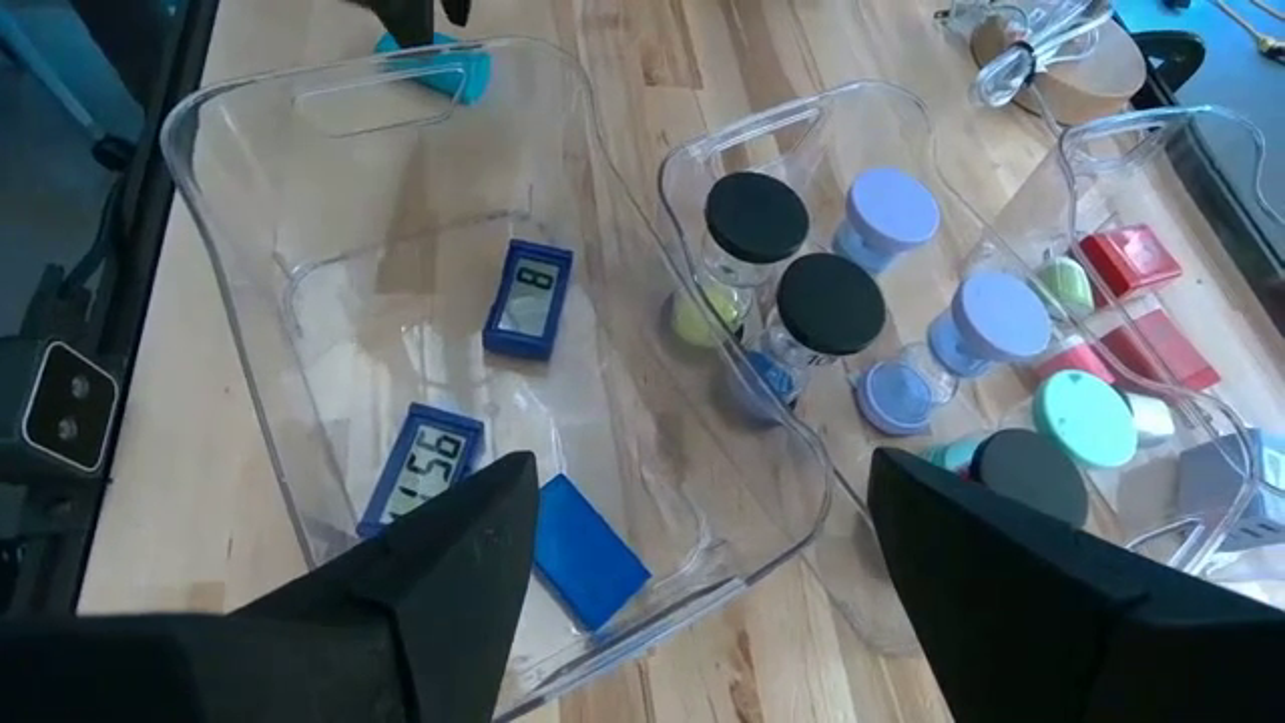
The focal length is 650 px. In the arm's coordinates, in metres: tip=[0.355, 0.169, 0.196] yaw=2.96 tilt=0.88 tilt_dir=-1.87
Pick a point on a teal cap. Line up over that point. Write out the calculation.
Teal cap: at (1081, 414)
Going straight down, the gripper lands at: (614, 628)
Error right in the picture ≈ 0.186 m
Error up in the picture ≈ 0.075 m
Picture right, in the arm's axes = (cos(yaw), sin(yaw)) = (cos(2.96), sin(2.96)) = (-0.984, 0.181)
Picture up, in the arm's axes = (-sin(yaw), cos(yaw)) = (-0.181, -0.984)
Move = error right * picture right + error up * picture up = 0.186 * (-0.984, 0.181) + 0.075 * (-0.181, -0.984) = (-0.197, -0.040) m
New position = tip + move = (0.355, 0.169) + (-0.197, -0.040) = (0.158, 0.129) m
Distance to move = sqrt((-0.197)^2 + (-0.040)^2) = 0.201 m
Lined up before moving (within 0.02 m)? 0.201 >= 0.02, so no
